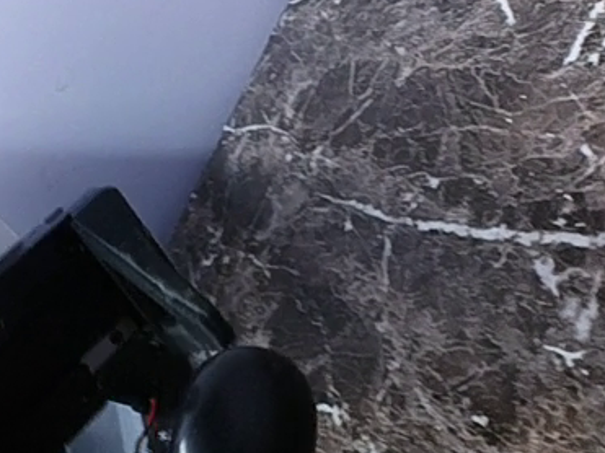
| farther from lens, the spot at (281, 129) or the spot at (240, 2) | spot at (240, 2) |
| closer one (the spot at (462, 437), the spot at (82, 18)) | spot at (462, 437) |
| lens-to-spot at (269, 295) distance (millimeters) | 398 |
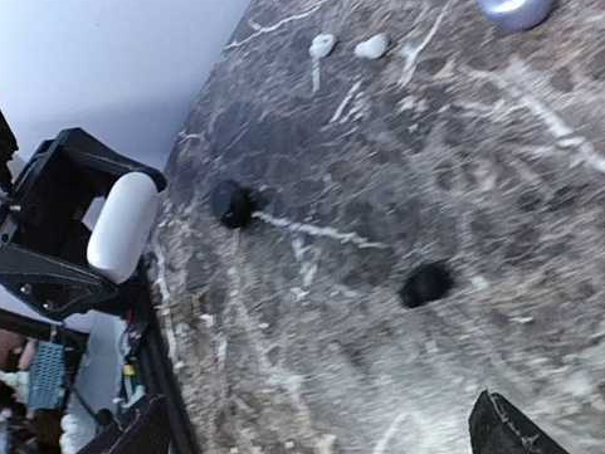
| farther from lens, the spot at (138, 127) or the spot at (259, 167) | spot at (138, 127) |
| closer one (the spot at (13, 150), the spot at (248, 292)) | spot at (13, 150) |
| lens-to-spot at (125, 67) distance (millimeters) | 654 |
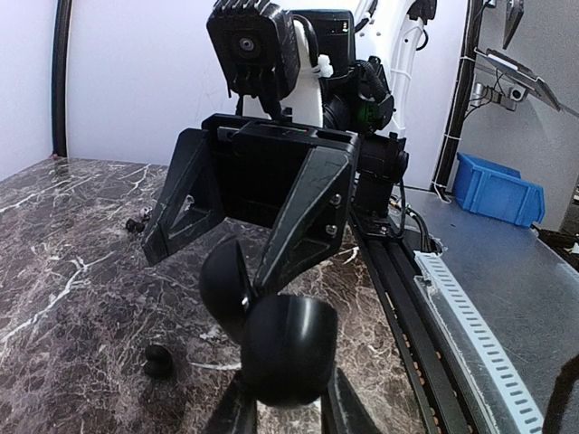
| farther from lens, the spot at (72, 339) or the spot at (167, 95) | spot at (167, 95) |
| closer one (the spot at (251, 168), the spot at (118, 92)) | spot at (251, 168) |
| lens-to-spot at (512, 171) distance (millimeters) | 689 |
